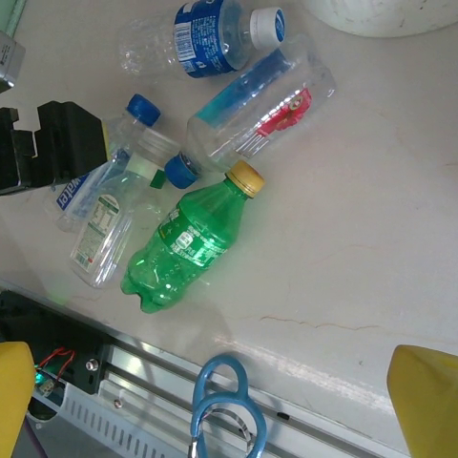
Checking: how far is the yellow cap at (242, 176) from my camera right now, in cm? 30.8 cm.
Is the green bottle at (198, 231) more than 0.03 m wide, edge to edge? Yes.
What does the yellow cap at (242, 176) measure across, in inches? 0.7 in.
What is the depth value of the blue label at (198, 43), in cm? 31.9 cm.
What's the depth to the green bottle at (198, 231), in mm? 306 mm.
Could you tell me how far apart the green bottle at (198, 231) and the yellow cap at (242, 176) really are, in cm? 5.8 cm.
